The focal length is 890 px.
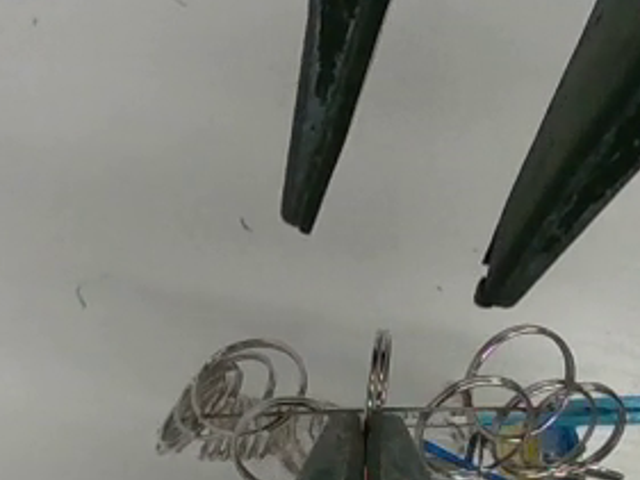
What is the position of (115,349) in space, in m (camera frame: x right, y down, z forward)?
(-0.076, 0.041, 0.336)

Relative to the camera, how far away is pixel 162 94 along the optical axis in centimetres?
37.2

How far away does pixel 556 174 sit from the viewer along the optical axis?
0.11 meters

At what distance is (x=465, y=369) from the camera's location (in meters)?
0.32

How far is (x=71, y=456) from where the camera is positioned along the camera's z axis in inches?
12.71

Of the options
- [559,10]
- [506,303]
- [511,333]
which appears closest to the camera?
[506,303]

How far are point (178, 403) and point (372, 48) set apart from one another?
0.709 ft

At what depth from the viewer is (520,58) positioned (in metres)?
0.36

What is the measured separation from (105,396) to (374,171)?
133mm

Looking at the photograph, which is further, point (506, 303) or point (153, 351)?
point (153, 351)

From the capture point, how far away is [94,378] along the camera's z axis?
332mm

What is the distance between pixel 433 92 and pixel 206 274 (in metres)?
0.12

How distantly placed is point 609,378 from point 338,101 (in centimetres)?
23.6

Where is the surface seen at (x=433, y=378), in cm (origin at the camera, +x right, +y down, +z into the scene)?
(4.2, 5.1, 32.1)

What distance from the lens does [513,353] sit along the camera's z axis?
12.70 inches

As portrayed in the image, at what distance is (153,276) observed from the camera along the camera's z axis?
34.5 centimetres

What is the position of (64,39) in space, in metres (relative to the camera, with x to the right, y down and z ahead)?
(-0.106, -0.083, 0.385)

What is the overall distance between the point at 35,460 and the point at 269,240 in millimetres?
118

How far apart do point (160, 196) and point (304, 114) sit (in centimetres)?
24.5

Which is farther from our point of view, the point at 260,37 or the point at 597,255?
the point at 260,37

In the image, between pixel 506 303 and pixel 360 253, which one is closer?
pixel 506 303

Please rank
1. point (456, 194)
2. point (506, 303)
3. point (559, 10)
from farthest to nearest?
point (559, 10) > point (456, 194) > point (506, 303)

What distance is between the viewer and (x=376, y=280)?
0.34 m
